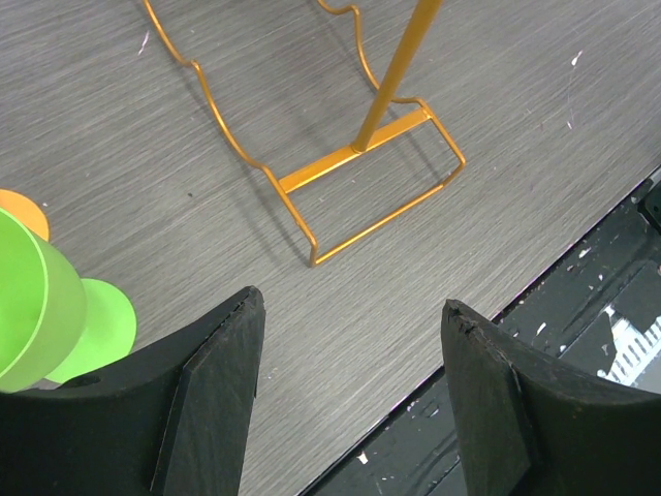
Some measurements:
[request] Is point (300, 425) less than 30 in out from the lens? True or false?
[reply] true
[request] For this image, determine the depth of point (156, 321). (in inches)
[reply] 13.5 in
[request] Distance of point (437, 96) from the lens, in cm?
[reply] 43.6 cm
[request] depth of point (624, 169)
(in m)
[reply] 0.458 m
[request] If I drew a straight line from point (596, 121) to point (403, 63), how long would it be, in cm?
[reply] 33.6 cm
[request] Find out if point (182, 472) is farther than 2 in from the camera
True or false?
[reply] true
